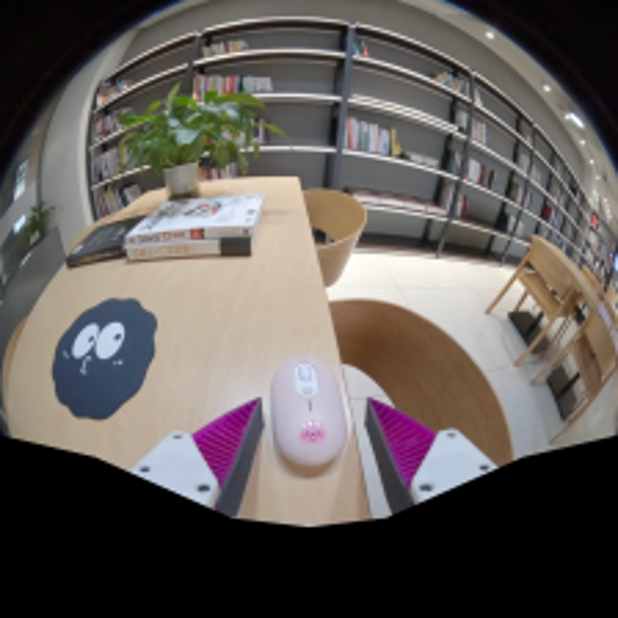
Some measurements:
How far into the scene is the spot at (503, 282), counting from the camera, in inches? 78.4 inches.
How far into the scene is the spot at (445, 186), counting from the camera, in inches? 71.2 inches.
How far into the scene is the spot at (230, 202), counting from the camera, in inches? 18.2 inches.
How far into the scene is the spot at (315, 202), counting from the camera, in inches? 33.2 inches.
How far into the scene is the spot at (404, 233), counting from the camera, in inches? 89.5 inches.
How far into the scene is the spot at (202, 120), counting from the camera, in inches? 15.9 inches.
